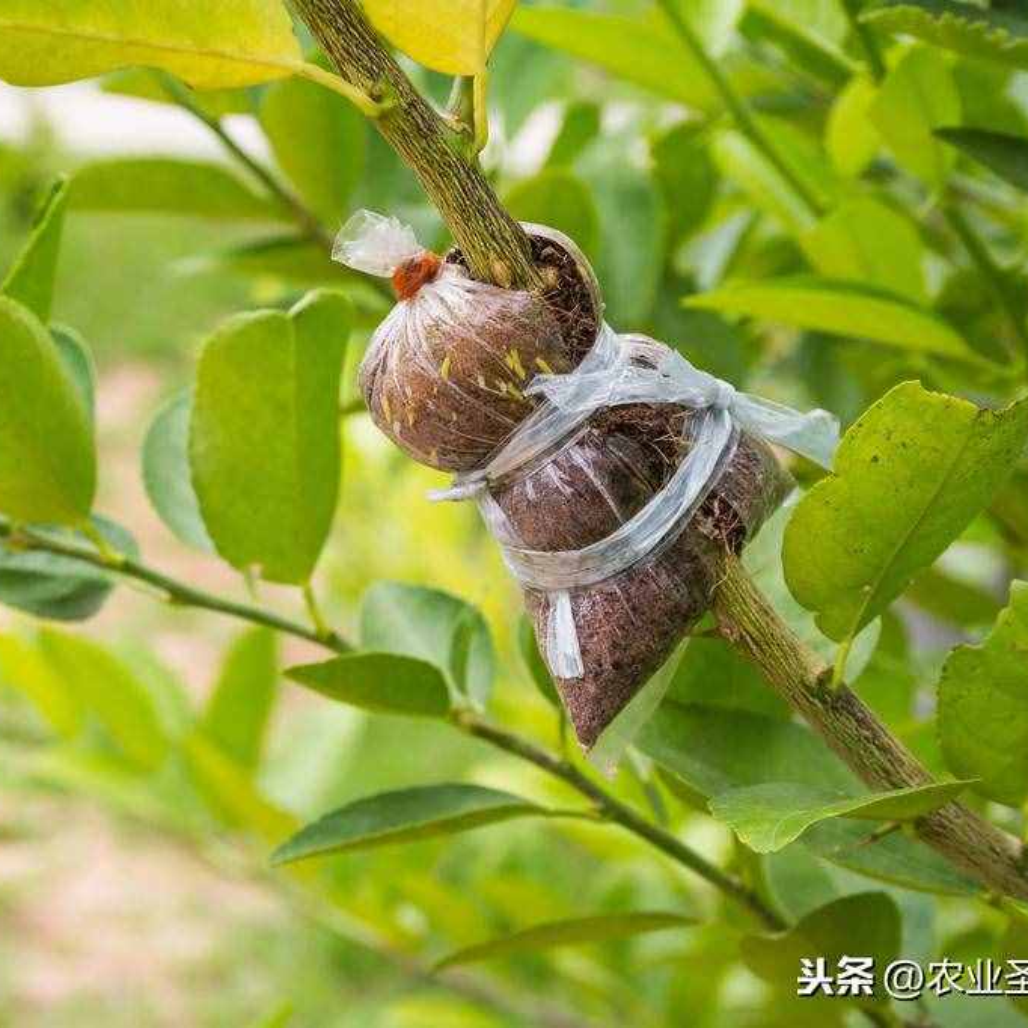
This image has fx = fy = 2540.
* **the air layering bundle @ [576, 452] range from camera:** 495 millimeters
